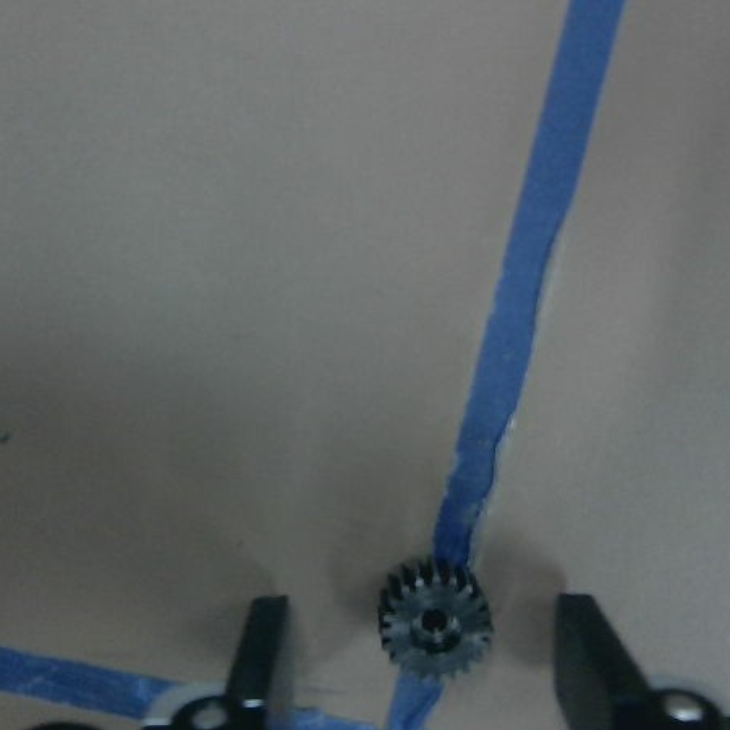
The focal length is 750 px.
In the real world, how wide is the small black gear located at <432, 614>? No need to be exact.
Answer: roughly 22 millimetres
